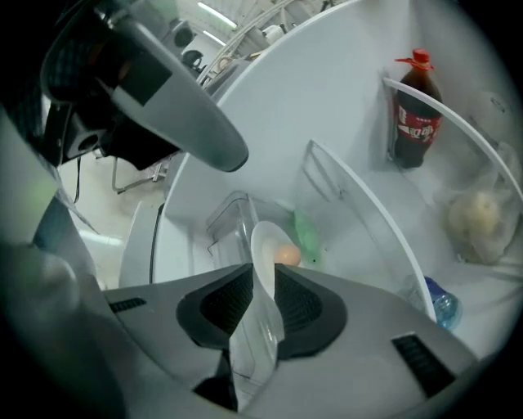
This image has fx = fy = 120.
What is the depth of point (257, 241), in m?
0.187
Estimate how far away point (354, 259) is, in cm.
30.6
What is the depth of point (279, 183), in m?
0.268
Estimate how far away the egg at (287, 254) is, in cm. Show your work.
Actual size ≈ 3.9 cm
Opposite edges: (275, 253), (300, 256)
Size in the image = √((300 - 275)² + (256 - 253)²) = 25 px
Depth = focal length · actual size / size in the image = 120 · 3.9 / 25 = 18.7 cm
